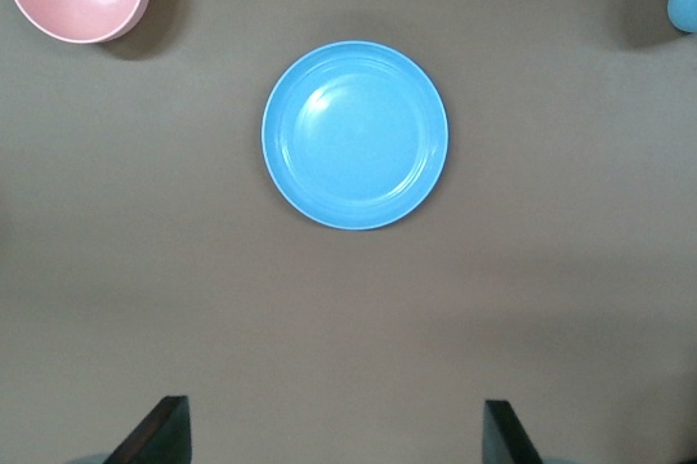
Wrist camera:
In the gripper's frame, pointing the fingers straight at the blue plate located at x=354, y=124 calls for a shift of 1 cm to the left and 13 cm up.
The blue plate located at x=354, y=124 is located 42 cm from the end effector's fingertips.
